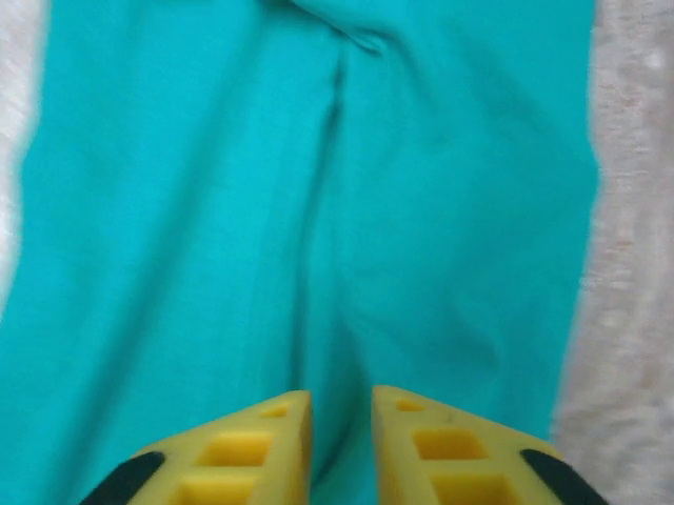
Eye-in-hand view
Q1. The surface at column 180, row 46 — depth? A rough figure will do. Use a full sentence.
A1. The distance between the lens and the surface at column 180, row 46 is 14cm.

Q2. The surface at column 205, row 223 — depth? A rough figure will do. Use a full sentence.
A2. The distance between the lens and the surface at column 205, row 223 is 14cm.

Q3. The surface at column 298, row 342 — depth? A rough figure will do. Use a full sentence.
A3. The distance between the lens and the surface at column 298, row 342 is 15cm.

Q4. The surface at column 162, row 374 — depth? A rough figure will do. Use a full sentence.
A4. The distance between the lens and the surface at column 162, row 374 is 13cm.

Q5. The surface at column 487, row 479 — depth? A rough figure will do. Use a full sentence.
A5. The distance between the lens and the surface at column 487, row 479 is 6cm.

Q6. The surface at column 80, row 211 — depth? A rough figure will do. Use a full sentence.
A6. The distance between the lens and the surface at column 80, row 211 is 13cm.

